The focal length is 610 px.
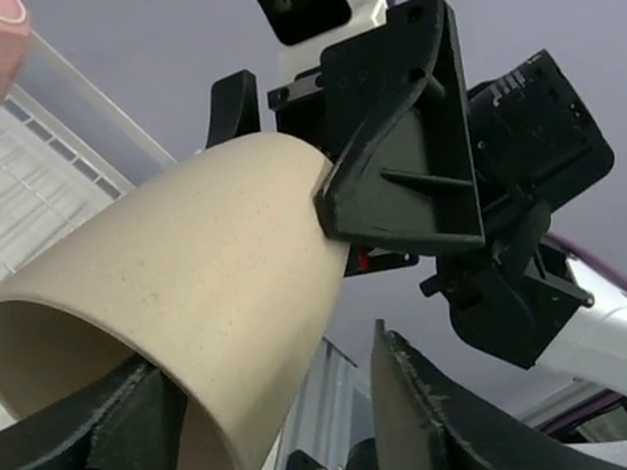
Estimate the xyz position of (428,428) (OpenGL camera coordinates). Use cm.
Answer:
(1.7, -2.8, -8.6)

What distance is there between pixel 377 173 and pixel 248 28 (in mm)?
459

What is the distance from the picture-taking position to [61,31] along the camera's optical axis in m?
0.627

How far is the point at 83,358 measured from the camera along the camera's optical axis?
17.4cm

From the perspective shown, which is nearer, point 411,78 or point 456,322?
point 411,78

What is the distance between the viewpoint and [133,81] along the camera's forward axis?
0.644 m

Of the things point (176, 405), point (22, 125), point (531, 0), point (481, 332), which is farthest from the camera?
point (22, 125)

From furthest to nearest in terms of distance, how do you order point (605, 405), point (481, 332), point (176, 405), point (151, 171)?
point (605, 405)
point (151, 171)
point (481, 332)
point (176, 405)

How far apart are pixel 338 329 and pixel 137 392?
0.667m

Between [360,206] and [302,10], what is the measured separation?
0.144 m

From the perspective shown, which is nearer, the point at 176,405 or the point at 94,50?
the point at 176,405

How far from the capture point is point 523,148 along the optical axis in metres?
0.301

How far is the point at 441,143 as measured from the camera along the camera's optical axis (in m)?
0.233

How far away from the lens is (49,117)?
0.565 meters

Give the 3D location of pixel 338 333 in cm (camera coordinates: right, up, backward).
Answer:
(3.2, -12.7, -77.2)

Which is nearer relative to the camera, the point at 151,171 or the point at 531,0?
the point at 531,0

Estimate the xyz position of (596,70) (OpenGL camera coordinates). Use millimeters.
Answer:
(273, 158, -594)

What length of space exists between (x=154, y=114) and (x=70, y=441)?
2.003ft

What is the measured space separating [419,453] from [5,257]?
0.489 meters

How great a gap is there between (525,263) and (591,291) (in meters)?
0.055

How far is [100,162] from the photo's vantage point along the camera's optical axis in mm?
581

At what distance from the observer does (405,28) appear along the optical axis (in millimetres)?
238

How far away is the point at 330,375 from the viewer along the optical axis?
73.8 cm
